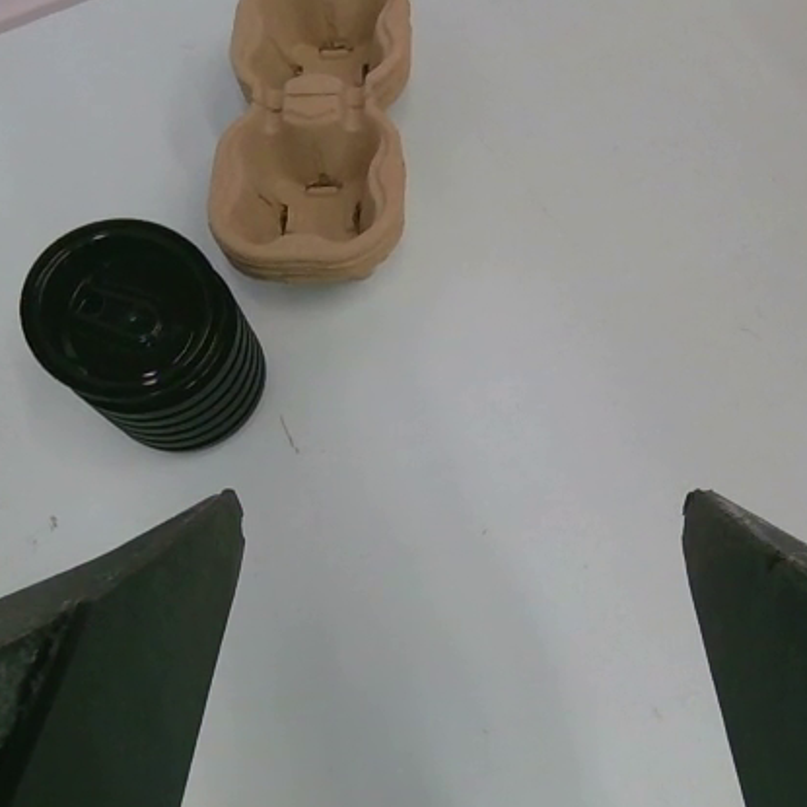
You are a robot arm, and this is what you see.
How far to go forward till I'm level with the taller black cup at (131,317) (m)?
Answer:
Close to 0.193m.
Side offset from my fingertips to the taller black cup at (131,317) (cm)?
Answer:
16.1cm to the left, approximately.
